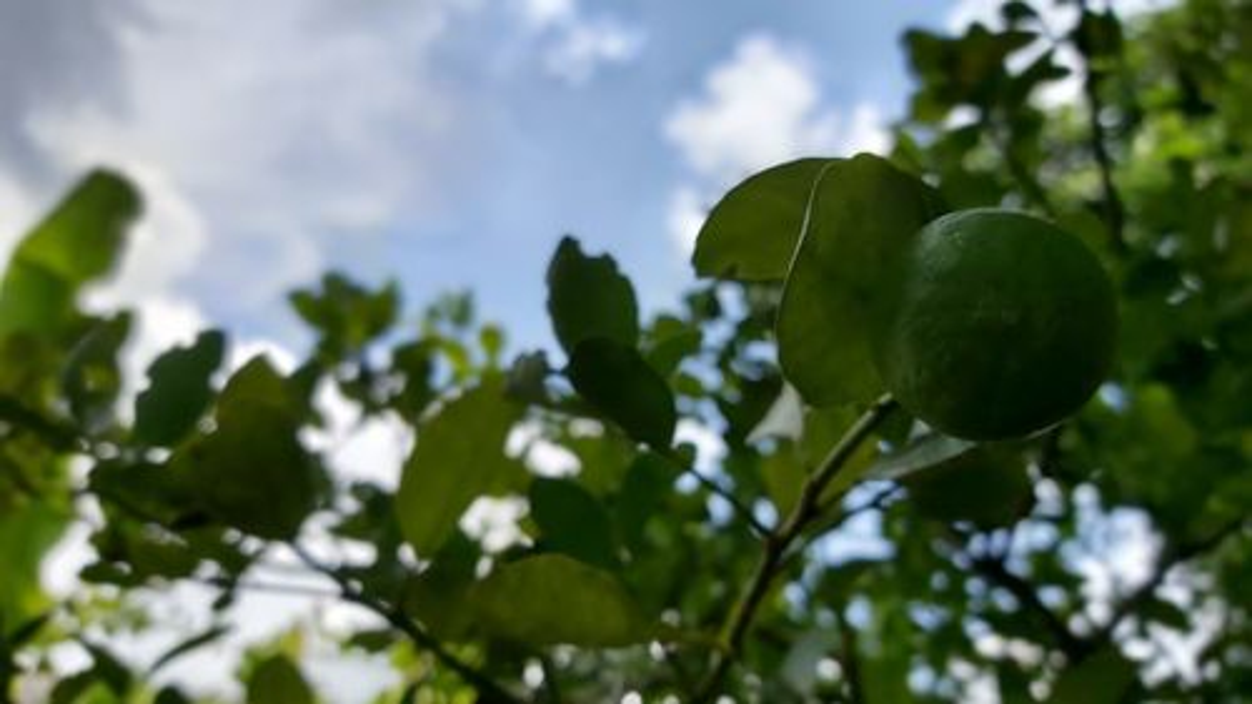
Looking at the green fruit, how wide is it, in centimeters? 4.5
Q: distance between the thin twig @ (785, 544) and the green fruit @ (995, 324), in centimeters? 11.9
